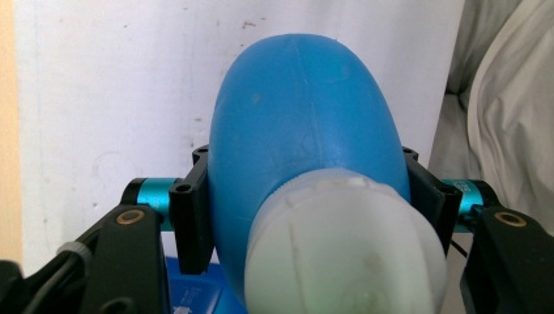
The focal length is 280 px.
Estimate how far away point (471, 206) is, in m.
0.085
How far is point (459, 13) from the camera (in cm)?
32.0
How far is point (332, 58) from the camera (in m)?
0.093
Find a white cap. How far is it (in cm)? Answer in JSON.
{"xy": [345, 257], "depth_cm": 5.3}
